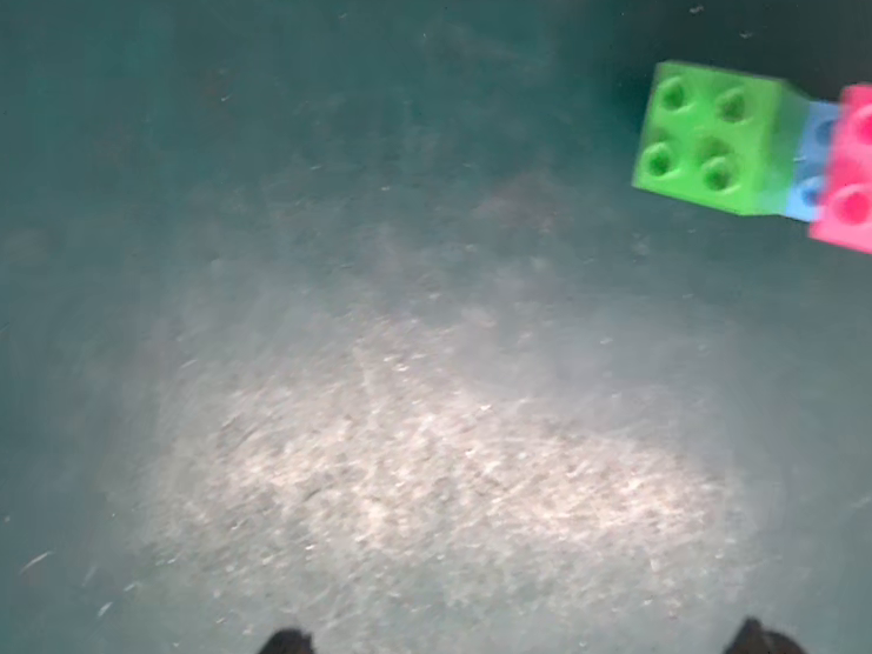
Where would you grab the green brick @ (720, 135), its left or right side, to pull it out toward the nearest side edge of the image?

right

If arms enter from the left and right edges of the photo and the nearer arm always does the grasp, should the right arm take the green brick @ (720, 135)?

yes

